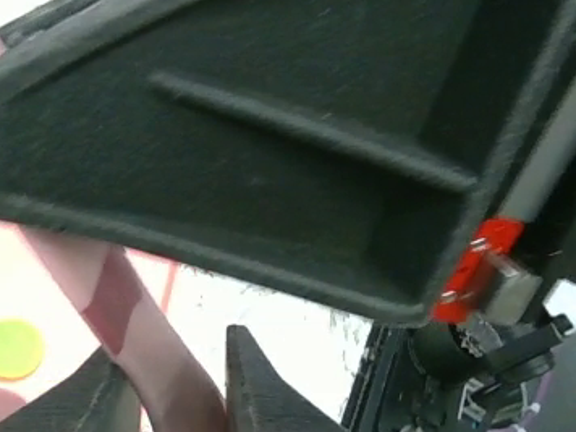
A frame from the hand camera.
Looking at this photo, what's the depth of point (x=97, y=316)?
10.2 cm.
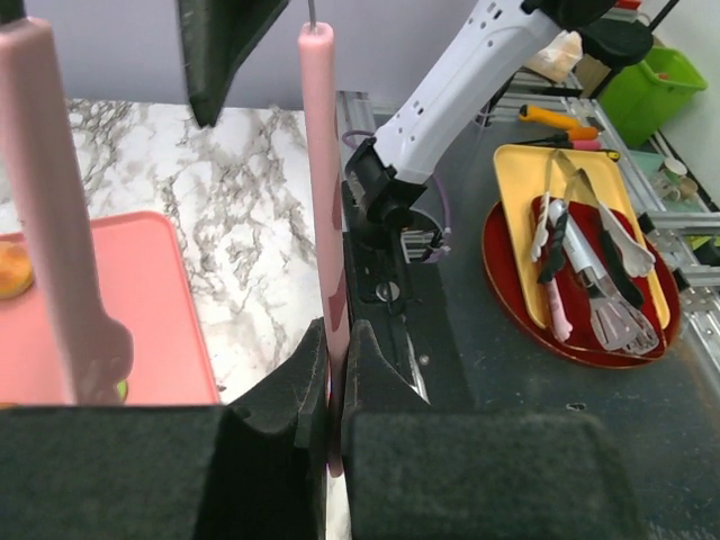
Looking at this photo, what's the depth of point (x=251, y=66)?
68.7 cm.
